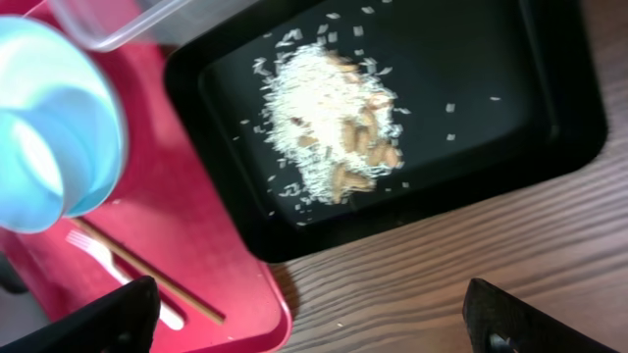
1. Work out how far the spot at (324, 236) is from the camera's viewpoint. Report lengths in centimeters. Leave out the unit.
28.0
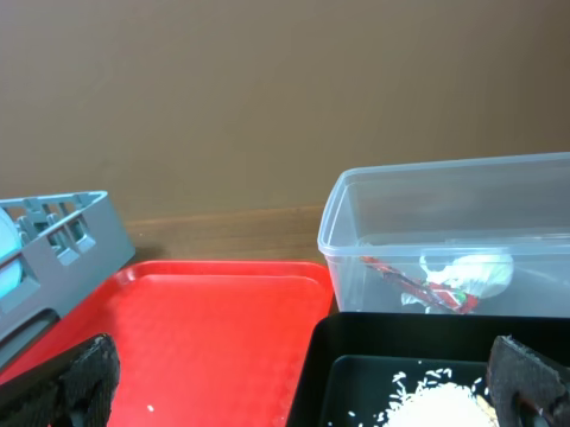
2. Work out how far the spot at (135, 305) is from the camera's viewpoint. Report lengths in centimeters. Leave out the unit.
46.5
